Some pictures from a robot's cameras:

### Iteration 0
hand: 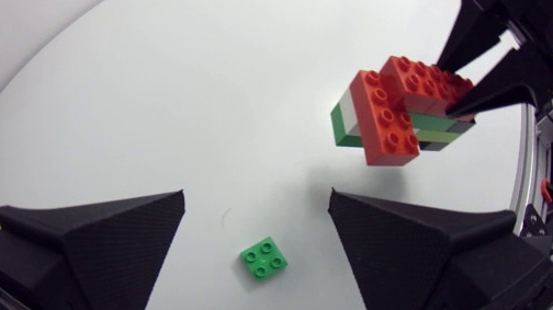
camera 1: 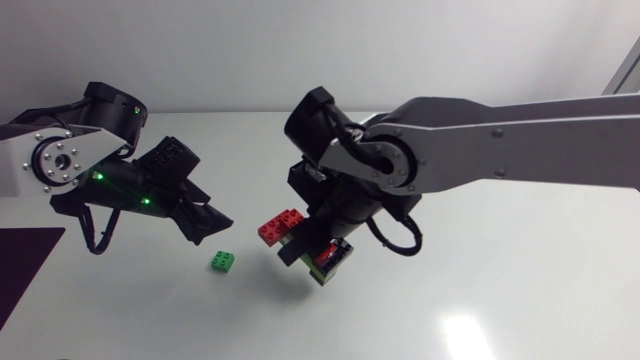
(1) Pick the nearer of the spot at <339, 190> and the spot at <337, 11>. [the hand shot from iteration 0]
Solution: The spot at <339, 190>
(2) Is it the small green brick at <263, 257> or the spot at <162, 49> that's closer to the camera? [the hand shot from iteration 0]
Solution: The small green brick at <263, 257>

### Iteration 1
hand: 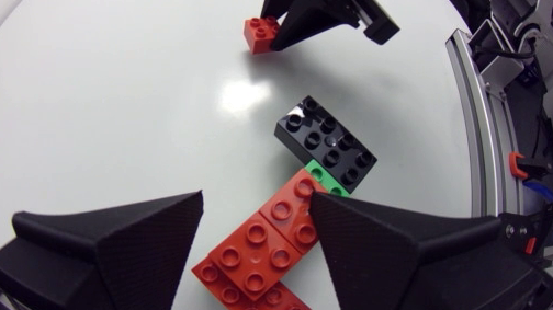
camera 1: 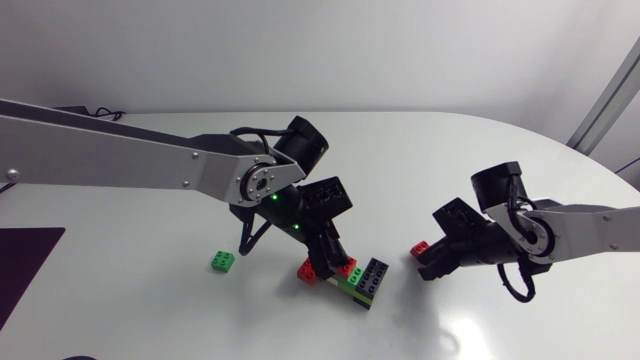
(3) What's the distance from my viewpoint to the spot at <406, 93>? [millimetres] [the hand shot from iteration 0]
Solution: 134 millimeters
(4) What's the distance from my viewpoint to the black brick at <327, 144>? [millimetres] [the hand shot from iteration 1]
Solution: 152 millimeters
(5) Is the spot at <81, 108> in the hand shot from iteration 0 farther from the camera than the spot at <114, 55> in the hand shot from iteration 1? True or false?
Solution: True
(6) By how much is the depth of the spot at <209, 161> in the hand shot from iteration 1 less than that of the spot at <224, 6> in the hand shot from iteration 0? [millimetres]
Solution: 169 millimeters
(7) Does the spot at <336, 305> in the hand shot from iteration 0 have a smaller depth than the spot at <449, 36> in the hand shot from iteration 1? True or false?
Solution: True
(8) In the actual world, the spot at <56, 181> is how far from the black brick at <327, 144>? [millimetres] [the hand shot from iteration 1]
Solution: 240 millimeters
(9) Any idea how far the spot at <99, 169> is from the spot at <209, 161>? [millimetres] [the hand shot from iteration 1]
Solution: 102 millimeters
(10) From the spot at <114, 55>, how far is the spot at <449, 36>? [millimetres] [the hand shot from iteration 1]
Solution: 498 millimeters
